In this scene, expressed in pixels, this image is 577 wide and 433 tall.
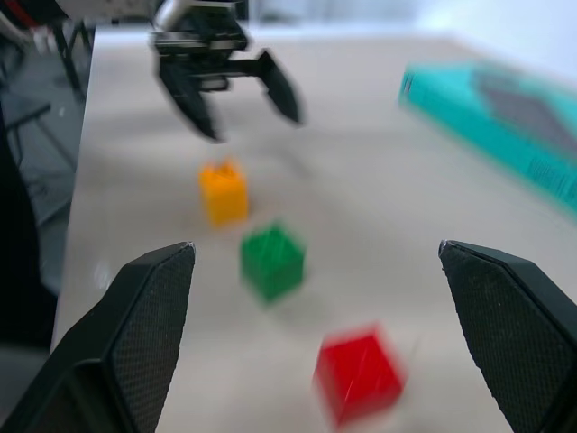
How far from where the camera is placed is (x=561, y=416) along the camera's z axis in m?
0.06

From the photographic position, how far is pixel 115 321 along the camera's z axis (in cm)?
6.0

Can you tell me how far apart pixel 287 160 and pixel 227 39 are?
12.1 cm

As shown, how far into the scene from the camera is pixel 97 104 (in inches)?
17.27

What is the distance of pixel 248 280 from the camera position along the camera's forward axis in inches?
9.06

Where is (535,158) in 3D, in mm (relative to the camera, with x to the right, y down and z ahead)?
(237, -54, 339)

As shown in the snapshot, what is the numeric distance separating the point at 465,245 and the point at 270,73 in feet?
0.84

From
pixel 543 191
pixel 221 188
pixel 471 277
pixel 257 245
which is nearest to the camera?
pixel 471 277

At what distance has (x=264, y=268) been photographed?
0.651 ft

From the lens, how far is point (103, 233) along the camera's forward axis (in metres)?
0.27

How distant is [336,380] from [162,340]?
9.7 cm

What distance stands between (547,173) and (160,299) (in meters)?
0.38

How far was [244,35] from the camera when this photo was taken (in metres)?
0.28

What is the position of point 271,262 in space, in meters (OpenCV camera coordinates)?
(-0.007, 0.027, 0.200)

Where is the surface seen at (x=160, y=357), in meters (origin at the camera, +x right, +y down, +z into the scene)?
(-0.026, 0.030, 0.074)

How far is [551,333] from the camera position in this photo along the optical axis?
0.200ft

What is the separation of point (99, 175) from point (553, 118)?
461 millimetres

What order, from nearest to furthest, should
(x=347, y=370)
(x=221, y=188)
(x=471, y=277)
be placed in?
(x=471, y=277), (x=347, y=370), (x=221, y=188)

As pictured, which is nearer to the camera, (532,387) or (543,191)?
(532,387)

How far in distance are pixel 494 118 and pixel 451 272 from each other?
34.9 centimetres

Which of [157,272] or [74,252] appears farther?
[74,252]

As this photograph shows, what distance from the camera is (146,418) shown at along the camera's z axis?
0.217 feet
